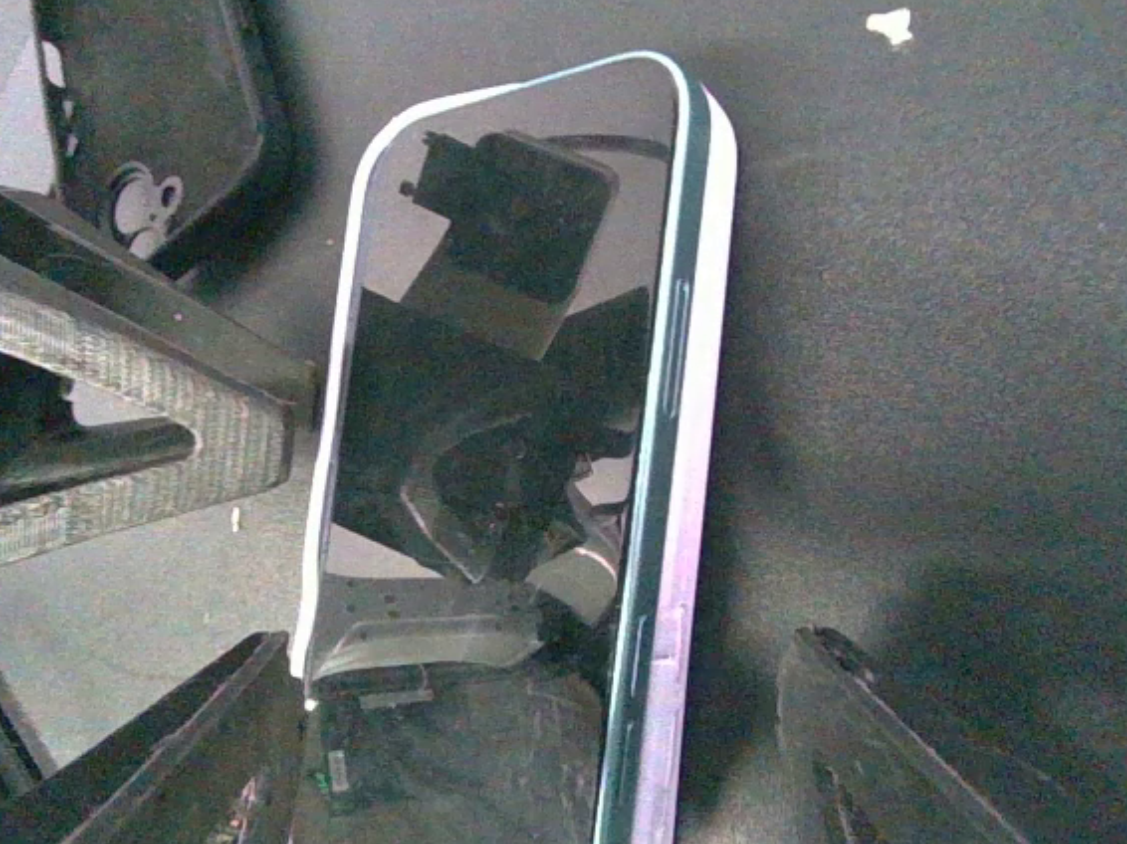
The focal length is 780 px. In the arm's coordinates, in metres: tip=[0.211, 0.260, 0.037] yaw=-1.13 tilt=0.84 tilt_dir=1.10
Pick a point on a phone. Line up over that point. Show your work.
Phone: at (502, 556)
Where the gripper would land: (589, 660)
Error right in the picture ≈ -0.015 m
Error up in the picture ≈ 0.014 m
Picture right, in the arm's axes = (cos(yaw), sin(yaw)) = (cos(-1.13), sin(-1.13)) = (0.427, -0.904)
Picture up, in the arm's axes = (-sin(yaw), cos(yaw)) = (0.904, 0.427)
Move = error right × picture right + error up × picture up = -0.015 × (0.427, -0.904) + 0.014 × (0.904, 0.427) = (0.006, 0.020) m
Goal = tip + move = (0.211, 0.260) + (0.006, 0.020) = (0.217, 0.280) m
Length of the move = √(0.006² + 0.020²) = 0.021 m
Lined up already (within 0.02 m)? 0.021 ≥ 0.02, so no
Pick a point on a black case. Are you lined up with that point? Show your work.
Black case: at (166, 118)
Where the gripper would land: (589, 660)
Error right in the picture ≈ -0.141 m
Error up in the picture ≈ 0.133 m
Picture right, in the arm's axes = (cos(yaw), sin(yaw)) = (cos(-1.13), sin(-1.13)) = (0.427, -0.904)
Picture up, in the arm's axes = (-sin(yaw), cos(yaw)) = (0.904, 0.427)
Move = error right × picture right + error up × picture up = -0.141 × (0.427, -0.904) + 0.133 × (0.904, 0.427) = (0.060, 0.184) m
Goal = tip + move = (0.211, 0.260) + (0.060, 0.184) = (0.271, 0.444) m
Length of the move = √(0.060² + 0.184²) = 0.194 m
Lined up (within 0.02 m)? 0.194 ≥ 0.02, so no
